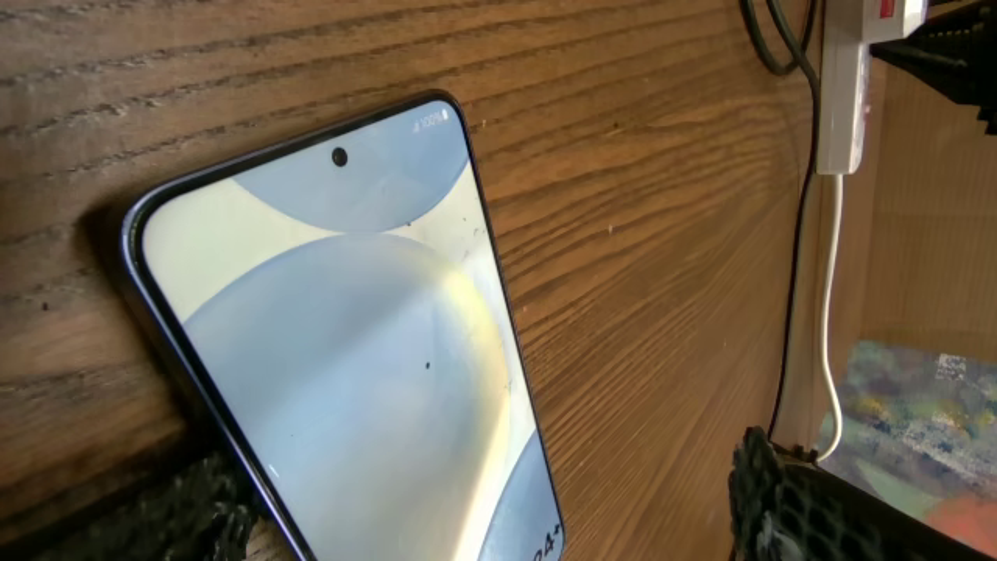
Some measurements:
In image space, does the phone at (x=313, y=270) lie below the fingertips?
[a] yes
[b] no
[b] no
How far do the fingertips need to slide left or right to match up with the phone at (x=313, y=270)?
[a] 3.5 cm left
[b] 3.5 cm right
[a] 3.5 cm left
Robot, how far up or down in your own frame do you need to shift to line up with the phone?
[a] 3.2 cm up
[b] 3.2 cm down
[a] 3.2 cm up
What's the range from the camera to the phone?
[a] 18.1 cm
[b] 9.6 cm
[b] 9.6 cm
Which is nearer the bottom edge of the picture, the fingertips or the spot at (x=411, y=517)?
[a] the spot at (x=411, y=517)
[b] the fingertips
[a] the spot at (x=411, y=517)
